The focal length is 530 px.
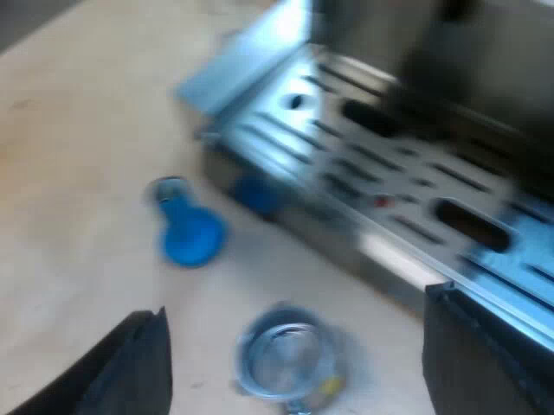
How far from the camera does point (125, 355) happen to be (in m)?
0.089

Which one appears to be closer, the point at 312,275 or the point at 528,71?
the point at 528,71

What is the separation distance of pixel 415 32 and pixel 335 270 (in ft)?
0.567

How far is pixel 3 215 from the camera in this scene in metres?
0.470

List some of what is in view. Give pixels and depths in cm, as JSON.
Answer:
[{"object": "blue tamper", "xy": [190, 232], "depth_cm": 37.4}, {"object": "round metal-rimmed vessel", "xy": [286, 359], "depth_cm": 33.5}]

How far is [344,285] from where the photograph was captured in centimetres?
37.4

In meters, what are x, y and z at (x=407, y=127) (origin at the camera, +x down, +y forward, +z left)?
(-0.063, 0.374, -0.086)

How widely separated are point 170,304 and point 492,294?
22.2cm

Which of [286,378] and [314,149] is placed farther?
[314,149]

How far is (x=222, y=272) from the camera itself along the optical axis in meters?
0.398

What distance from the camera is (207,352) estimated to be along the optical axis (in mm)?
365

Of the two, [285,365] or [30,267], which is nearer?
[285,365]

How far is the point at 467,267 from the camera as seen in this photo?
0.305 metres

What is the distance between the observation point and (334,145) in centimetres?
37.5

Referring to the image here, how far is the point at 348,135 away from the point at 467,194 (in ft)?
0.307

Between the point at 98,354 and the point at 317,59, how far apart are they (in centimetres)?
37.8

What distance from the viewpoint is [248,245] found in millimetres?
407

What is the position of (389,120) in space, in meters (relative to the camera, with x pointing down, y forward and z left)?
(-0.069, 0.381, -0.076)
